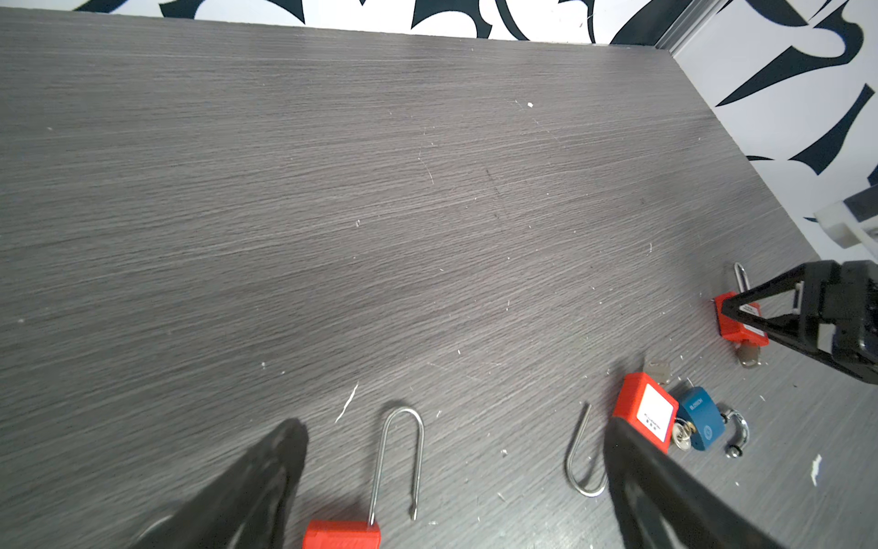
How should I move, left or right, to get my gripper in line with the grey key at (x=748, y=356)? To center on the grey key at (x=748, y=356), the arm must translate right.
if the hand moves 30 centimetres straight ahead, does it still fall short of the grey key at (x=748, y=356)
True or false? False
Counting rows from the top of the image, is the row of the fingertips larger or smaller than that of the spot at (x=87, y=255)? The row number is larger for the fingertips.
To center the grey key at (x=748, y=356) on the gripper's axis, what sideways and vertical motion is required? Aligning the claw with the grey key at (x=748, y=356) in gripper coordinates takes 31.5 centimetres to the right and 13.9 centimetres down.
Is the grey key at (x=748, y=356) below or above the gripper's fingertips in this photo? In the photo, the grey key at (x=748, y=356) is above the gripper's fingertips.
